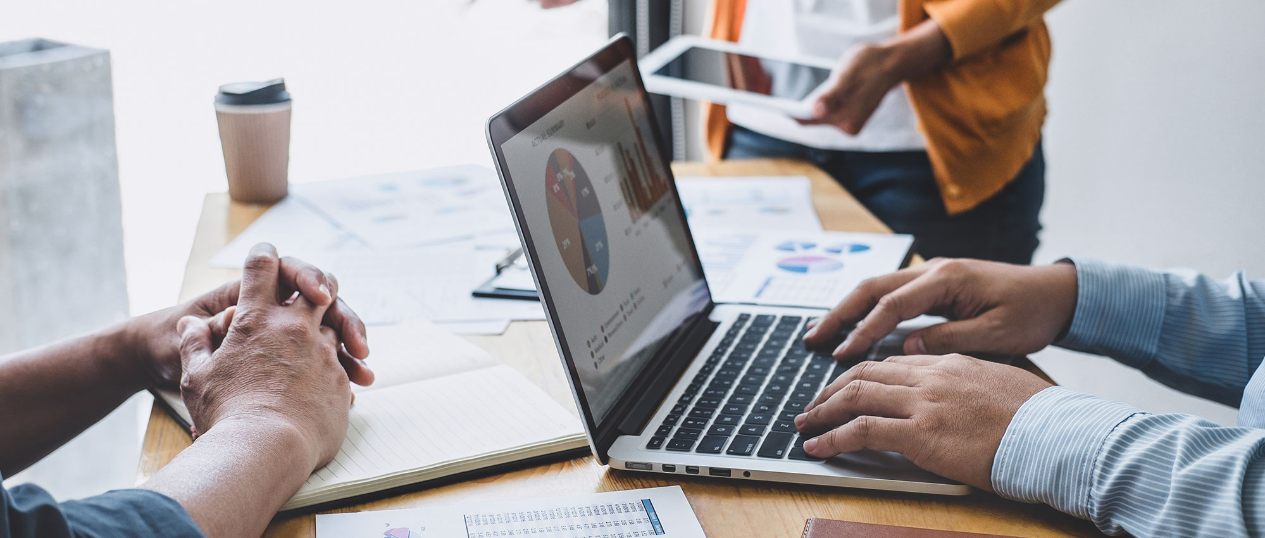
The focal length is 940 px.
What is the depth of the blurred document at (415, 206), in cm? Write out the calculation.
Edges: (292, 195), (495, 173)
True size ~ 30.9 cm
Size in the image = sqrt((495 - 292)**2 + (195 - 173)**2) = 204 px
Depth = focal length * true size / size in the image = 940 * 30.9 / 204 = 142.4 cm
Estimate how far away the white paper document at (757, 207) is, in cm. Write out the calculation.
Edges: (681, 203), (813, 203)
True size ~ 20.1 cm
Size in the image = 813 - 681 = 132 px
Depth = focal length * true size / size in the image = 940 * 20.1 / 132 = 143.1 cm
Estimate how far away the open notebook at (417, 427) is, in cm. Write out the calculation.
Edges: (284, 508), (587, 443)
True size ~ 25.0 cm
Size in the image = sqrt((587 - 284)**2 + (508 - 443)**2) = 310 px
Depth = focal length * true size / size in the image = 940 * 25.0 / 310 = 75.8 cm
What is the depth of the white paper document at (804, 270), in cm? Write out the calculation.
Edges: (699, 255), (911, 255)
True size ~ 26.2 cm
Size in the image = 911 - 699 = 212 px
Depth = focal length * true size / size in the image = 940 * 26.2 / 212 = 116.2 cm
